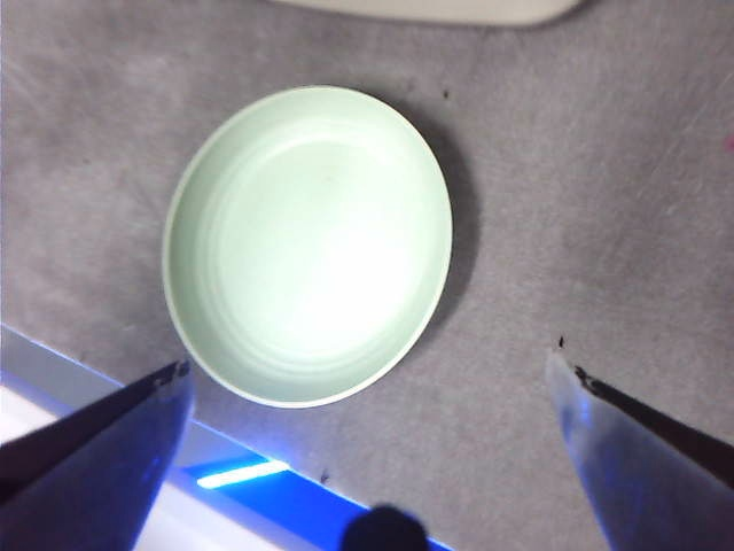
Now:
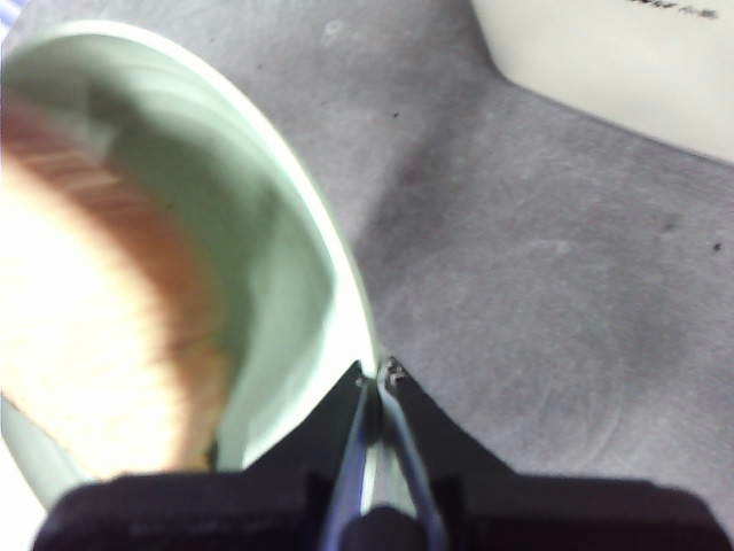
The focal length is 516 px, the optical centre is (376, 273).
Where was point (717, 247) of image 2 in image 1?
[443, 94]
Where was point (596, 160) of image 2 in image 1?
[345, 47]
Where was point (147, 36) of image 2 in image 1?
out of view
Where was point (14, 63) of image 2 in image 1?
out of view
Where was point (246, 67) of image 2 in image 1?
[44, 44]
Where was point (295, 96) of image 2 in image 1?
[93, 59]
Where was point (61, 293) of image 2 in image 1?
out of view
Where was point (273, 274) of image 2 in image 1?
out of view
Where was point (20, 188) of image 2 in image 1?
out of view
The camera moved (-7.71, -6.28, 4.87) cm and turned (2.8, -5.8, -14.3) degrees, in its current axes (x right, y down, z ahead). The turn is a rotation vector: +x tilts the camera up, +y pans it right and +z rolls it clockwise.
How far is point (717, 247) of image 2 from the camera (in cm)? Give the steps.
Same point in image 1: (443, 94)
Lens distortion: small
Without the rotation = (443, 94) rotated by (-2.8, 5.8, 14.3) degrees = (535, 147)
Disparity in x = 535 − 717 = -182 px
Pixels from centre = 535 − 376 = 159 px
Depth = (focal length × move right − pixels from centre × move ahead) / disparity = (516 × (-7.71) − 159 × 4.87) / (-182) = (-3978.36 − 774.33) / (-182) = -4752.69 / (-182) = 26.1 cm
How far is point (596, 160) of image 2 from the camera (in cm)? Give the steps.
Same point in image 1: (345, 47)
Lens distortion: small
Without the rotation = (345, 47) rotated by (-2.8, 5.8, 14.3) degrees = (450, 81)
Disparity in x = 450 − 596 = -146 px
Pixels from centre = 450 − 376 = 74 px
Depth = (focal length × move right − pixels from centre × move ahead) / disparity = (516 × (-7.71) − 74 × 4.87) / (-146) = (-3978.36 − 360.38) / (-146) = -4338.74 / (-146) = 29.7 cm
